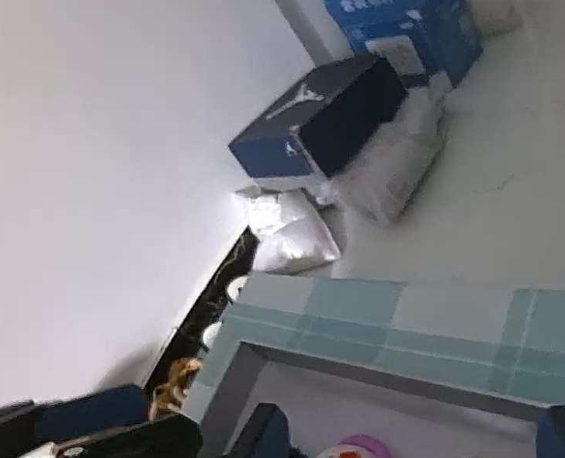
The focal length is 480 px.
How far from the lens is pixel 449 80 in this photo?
1.206 metres

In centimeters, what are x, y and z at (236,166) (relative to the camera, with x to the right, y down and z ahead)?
(-11.5, -15.1, 114.9)

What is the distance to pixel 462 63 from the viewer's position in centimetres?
123.0

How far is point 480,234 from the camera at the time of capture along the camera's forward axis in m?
0.834

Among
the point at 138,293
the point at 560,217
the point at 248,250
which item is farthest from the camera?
the point at 248,250

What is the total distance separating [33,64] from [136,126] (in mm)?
275

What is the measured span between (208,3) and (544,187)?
857 millimetres

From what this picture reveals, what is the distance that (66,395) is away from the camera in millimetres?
907

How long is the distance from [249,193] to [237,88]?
0.844 feet

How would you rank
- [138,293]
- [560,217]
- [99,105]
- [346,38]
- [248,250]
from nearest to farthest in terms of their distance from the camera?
[560,217] → [99,105] → [138,293] → [248,250] → [346,38]

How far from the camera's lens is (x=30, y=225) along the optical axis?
2.824 ft

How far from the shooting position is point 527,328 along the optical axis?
221 millimetres

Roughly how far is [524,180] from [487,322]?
734mm

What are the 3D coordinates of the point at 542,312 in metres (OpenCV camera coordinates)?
(0.135, 0.043, 0.221)

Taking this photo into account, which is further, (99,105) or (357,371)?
(99,105)

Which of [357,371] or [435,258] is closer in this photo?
[357,371]

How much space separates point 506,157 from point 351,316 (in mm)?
788

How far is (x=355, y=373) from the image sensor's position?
0.684ft

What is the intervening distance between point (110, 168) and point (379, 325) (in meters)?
0.821

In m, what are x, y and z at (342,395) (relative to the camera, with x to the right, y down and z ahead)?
(0.032, 0.095, 0.260)

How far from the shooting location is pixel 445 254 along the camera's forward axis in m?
0.852

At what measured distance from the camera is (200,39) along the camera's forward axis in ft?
3.452

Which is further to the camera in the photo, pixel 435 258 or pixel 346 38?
pixel 346 38
